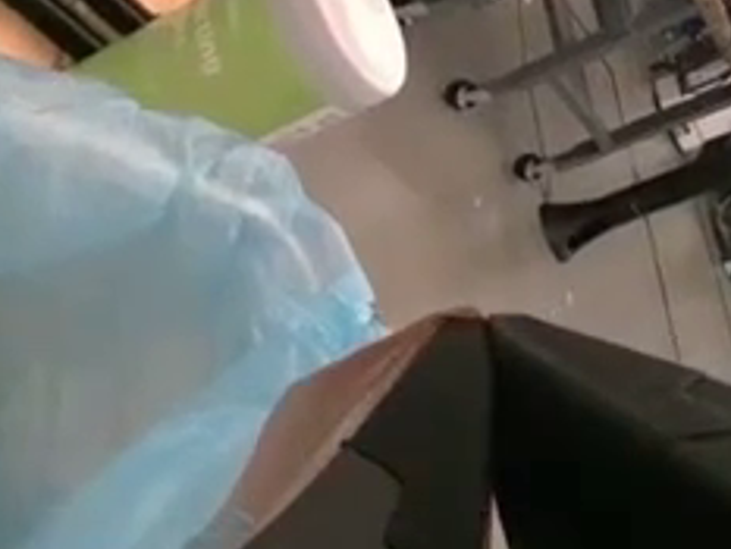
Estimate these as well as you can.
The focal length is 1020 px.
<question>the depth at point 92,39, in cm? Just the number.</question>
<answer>68.3</answer>
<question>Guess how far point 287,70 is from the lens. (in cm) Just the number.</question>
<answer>55.9</answer>
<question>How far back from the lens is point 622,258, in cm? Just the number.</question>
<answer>482.9</answer>
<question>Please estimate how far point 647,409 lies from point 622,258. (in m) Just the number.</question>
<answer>4.908</answer>
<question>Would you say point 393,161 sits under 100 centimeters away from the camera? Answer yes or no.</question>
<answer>no</answer>
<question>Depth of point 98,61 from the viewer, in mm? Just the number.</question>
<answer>621</answer>
